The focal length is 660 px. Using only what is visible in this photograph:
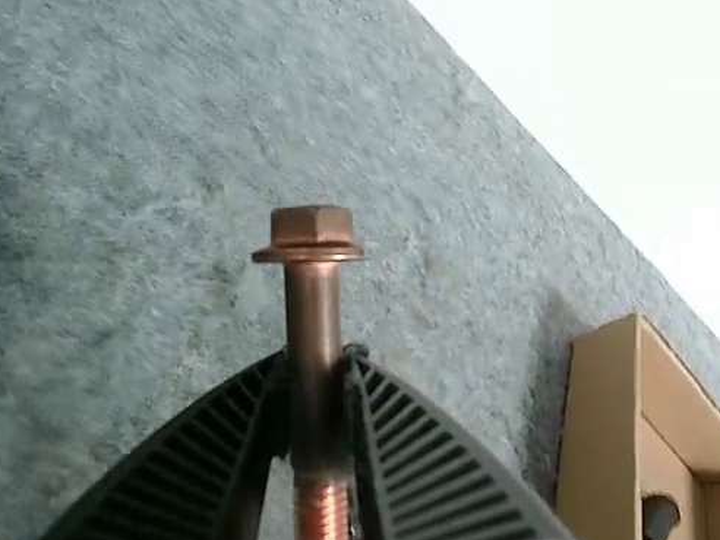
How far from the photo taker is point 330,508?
0.365 ft

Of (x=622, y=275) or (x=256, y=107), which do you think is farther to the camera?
(x=622, y=275)

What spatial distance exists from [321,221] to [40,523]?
4.35 inches

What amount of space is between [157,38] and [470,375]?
0.196 metres

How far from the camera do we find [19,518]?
0.151m

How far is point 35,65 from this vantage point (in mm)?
205

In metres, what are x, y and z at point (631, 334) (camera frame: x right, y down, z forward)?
(0.143, 0.034, 0.359)

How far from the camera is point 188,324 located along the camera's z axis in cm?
20.7

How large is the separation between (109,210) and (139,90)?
54mm

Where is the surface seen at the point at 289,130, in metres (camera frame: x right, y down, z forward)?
(-0.031, -0.060, 0.284)

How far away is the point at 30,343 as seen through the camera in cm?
16.9

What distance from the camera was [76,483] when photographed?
6.44 inches

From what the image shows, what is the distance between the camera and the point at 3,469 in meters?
0.153

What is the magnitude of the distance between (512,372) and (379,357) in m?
0.096

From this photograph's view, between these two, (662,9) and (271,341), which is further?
(662,9)

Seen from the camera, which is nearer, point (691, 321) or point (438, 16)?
point (438, 16)

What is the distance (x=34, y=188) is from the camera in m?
0.188

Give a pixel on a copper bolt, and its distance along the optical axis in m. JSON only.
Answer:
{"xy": [315, 294], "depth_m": 0.108}
